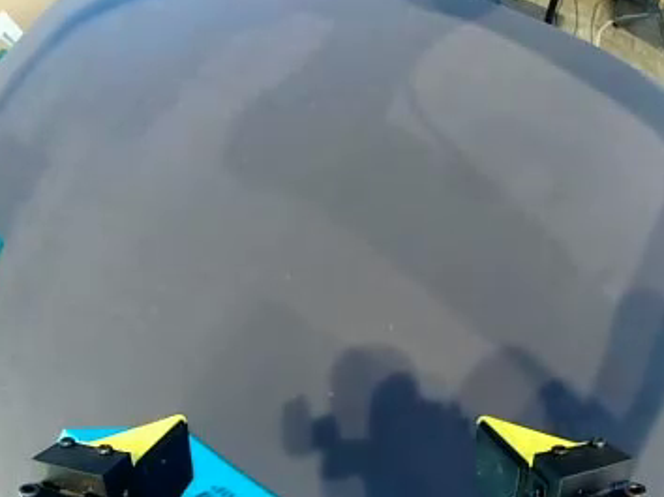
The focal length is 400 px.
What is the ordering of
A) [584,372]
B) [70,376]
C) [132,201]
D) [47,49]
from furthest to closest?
[47,49], [132,201], [70,376], [584,372]

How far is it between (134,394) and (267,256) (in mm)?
190

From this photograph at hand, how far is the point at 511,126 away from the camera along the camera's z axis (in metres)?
0.373

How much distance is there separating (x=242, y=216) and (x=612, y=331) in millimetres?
365

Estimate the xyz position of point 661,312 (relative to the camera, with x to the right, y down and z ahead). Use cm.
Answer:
(31.5, 5.5, 28.0)

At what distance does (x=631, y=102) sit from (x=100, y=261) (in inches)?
26.04

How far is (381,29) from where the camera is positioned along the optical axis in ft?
1.486

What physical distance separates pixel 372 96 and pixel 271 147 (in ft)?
0.403

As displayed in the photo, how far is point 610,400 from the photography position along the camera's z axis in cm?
26.3

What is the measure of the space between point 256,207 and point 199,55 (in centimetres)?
28.1

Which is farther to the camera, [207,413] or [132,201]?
[132,201]

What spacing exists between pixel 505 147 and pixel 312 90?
219mm

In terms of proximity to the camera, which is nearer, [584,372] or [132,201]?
[584,372]

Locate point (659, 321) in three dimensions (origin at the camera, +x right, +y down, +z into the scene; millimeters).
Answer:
(311, 63, 277)

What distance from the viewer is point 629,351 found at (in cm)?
27.5

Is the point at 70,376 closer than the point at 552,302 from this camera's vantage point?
No

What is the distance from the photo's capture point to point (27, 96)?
578mm

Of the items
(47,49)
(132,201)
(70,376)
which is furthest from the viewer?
(47,49)

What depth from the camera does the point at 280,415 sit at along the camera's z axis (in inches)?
12.06

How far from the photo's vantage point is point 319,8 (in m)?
0.489

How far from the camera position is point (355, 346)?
319 mm

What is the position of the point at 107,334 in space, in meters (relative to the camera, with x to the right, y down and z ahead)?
(-0.233, 0.086, 0.359)

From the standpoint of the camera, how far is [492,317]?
309mm
